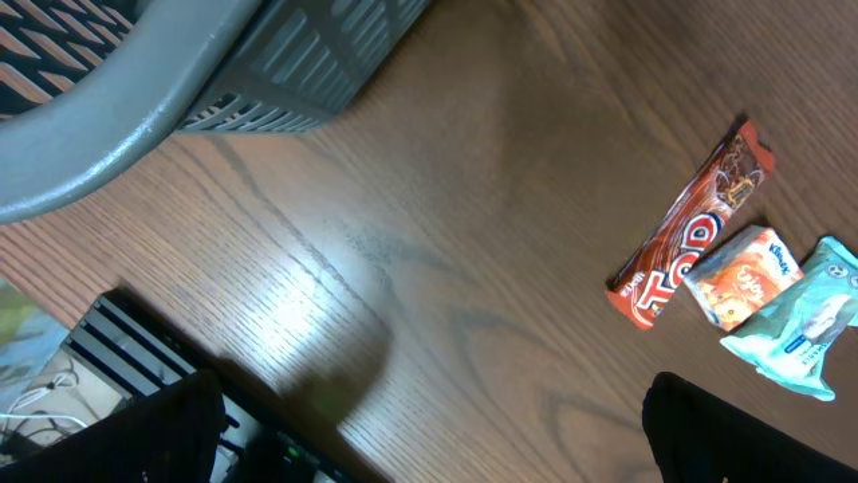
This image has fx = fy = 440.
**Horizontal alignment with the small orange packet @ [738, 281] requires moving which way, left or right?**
right

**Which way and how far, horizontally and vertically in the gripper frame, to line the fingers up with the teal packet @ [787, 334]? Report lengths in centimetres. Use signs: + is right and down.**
(27.7, 14.0)

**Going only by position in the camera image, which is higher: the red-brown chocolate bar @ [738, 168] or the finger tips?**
the red-brown chocolate bar @ [738, 168]

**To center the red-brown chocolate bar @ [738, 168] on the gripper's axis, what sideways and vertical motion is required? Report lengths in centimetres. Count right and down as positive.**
(23.8, 2.4)

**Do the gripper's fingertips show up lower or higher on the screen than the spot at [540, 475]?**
higher

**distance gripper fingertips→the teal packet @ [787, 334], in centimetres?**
36.9

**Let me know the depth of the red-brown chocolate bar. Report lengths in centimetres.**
33.6

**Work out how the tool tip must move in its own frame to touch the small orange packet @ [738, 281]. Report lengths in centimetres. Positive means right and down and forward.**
(23.7, 10.2, 21.7)

